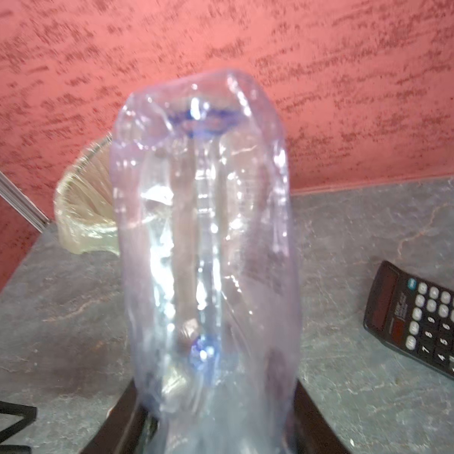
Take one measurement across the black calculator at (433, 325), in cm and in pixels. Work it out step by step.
Actual size: about 11.4 cm
Endpoints: (419, 360), (449, 289)
Size in pixels = sqrt((449 - 419)^2 + (360 - 289)^2) = 77 px
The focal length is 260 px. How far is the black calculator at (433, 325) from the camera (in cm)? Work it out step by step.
Depth = focal length * actual size / size in pixels = 260 * 11.4 / 77 = 38.5 cm
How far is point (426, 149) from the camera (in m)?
0.520
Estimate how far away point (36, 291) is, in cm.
66.3
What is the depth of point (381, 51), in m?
0.414
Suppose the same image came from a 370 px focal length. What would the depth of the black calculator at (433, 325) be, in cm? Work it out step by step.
Depth = focal length * actual size / size in pixels = 370 * 11.4 / 77 = 54.8 cm
